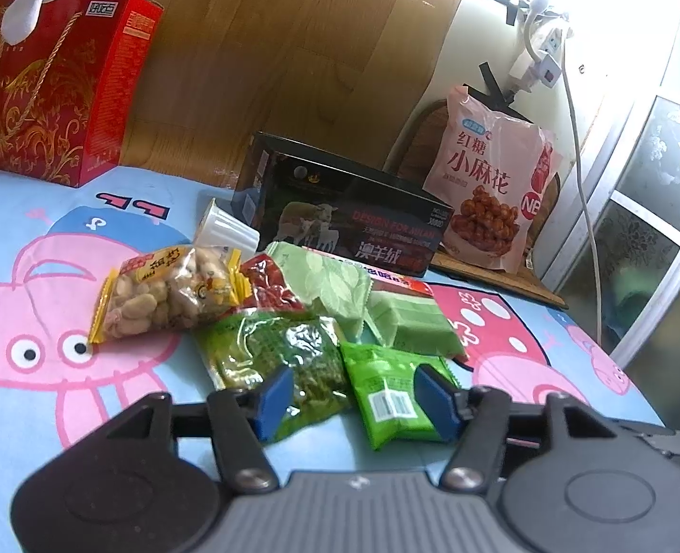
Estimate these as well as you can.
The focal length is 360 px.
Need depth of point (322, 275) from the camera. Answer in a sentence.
Relative to the camera, point (322, 275) sits at a depth of 9.5 inches.
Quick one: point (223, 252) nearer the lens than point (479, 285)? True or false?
True
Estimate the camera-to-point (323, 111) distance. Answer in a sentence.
Along the camera's viewing axis, point (323, 111) is 16.8 inches out.
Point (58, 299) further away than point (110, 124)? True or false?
False
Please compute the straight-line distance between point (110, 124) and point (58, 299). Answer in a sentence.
The distance from point (110, 124) to point (58, 299) is 9.2 inches.
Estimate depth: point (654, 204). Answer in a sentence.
In camera coordinates, point (654, 204) has a depth of 18.3 inches.
